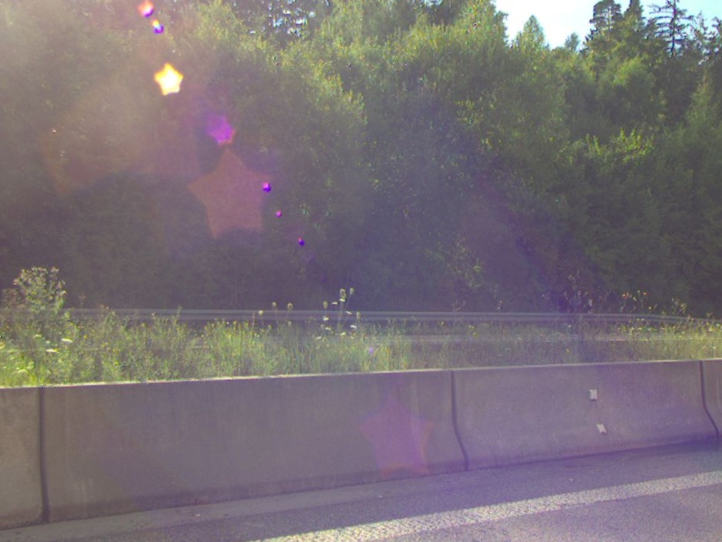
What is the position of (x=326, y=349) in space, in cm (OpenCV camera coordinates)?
(-30, 65, 689)

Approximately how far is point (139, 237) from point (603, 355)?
2147 centimetres

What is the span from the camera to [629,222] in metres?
43.6

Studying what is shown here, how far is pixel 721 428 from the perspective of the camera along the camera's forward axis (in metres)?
8.96

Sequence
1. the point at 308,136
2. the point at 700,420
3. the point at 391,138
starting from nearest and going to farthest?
the point at 700,420
the point at 308,136
the point at 391,138

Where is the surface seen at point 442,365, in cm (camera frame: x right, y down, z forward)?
(73, 81, 718)

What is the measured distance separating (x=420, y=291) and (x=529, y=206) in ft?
19.7

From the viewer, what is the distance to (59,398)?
213 inches

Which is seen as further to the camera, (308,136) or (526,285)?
(526,285)

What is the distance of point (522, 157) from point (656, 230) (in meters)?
12.4

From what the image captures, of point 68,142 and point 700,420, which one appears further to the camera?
point 68,142

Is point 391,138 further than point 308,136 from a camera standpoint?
Yes

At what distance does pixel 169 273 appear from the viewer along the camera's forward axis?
28203mm

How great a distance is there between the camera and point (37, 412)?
531cm

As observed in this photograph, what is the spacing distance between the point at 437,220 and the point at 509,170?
3.94m

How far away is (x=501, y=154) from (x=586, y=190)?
1123 centimetres

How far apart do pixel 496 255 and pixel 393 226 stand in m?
4.93

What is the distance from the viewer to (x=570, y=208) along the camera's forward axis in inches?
1608

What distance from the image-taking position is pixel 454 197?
111 ft

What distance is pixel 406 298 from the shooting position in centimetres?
3409

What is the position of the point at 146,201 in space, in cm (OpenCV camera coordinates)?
(-773, -238, 2864)

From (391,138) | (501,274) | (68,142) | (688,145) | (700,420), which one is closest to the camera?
(700,420)

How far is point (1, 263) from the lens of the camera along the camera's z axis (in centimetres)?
2525
